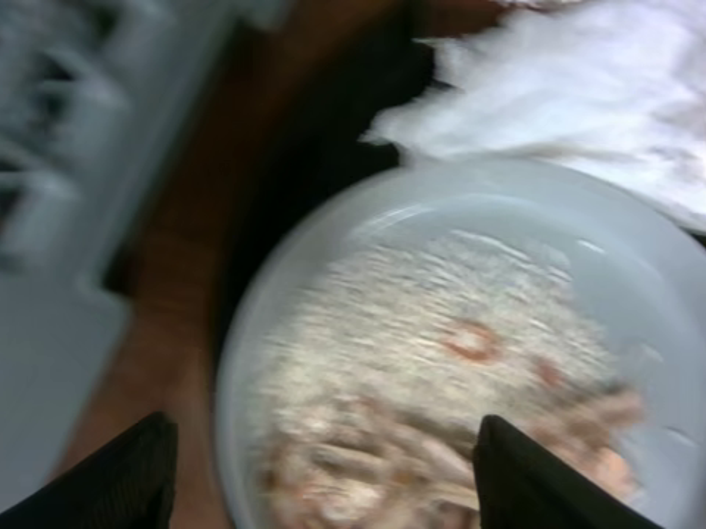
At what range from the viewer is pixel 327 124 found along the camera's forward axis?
0.22 m

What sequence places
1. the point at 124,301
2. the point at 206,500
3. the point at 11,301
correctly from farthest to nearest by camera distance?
the point at 124,301
the point at 206,500
the point at 11,301

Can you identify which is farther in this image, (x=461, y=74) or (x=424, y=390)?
(x=461, y=74)

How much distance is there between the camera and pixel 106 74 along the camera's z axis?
0.17 m

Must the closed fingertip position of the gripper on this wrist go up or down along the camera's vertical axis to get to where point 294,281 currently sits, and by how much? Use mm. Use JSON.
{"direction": "up", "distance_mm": 27}

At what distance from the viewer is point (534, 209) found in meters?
0.19

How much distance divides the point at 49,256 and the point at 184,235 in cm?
6.6

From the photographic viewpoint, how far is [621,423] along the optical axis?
0.577ft

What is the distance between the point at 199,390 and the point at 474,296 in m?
0.12

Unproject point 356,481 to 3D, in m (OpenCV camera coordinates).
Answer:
(0.001, 0.079, 0.174)

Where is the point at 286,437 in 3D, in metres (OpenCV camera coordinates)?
(-0.026, 0.067, 0.184)

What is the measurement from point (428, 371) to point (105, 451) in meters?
0.13

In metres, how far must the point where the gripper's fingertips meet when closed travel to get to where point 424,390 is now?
0.10

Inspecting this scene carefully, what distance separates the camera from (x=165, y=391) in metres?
0.21

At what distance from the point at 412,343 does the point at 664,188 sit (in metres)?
0.11

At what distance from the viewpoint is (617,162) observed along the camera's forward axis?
18.2 centimetres

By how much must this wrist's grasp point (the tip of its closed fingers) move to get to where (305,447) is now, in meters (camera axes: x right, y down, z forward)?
(-0.012, 0.035, 0.087)

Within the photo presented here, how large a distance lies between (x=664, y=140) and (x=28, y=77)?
219mm

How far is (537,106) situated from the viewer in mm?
181

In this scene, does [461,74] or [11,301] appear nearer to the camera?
[11,301]

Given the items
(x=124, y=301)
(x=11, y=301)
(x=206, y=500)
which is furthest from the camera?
(x=124, y=301)

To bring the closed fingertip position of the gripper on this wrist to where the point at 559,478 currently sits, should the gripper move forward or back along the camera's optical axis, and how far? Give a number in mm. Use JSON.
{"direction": "back", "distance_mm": 26}

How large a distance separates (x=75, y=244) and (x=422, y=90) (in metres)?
0.16

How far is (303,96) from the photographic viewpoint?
0.780 feet

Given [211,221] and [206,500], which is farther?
[211,221]

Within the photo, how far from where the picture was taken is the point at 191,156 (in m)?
0.24

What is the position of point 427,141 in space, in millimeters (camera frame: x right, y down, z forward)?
(30, -50, 195)
